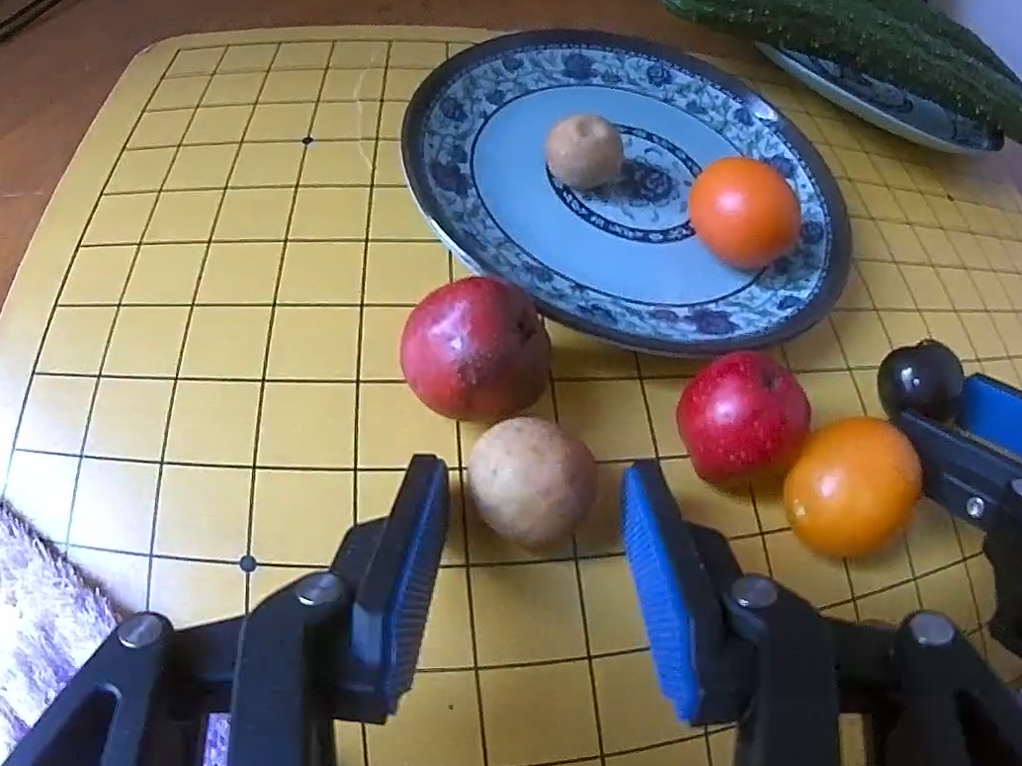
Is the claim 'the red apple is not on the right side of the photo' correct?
no
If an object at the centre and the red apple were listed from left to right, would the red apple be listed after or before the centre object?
after
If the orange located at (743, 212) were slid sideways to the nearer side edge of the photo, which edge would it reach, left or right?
right
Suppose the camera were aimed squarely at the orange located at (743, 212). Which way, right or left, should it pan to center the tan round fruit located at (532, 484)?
left
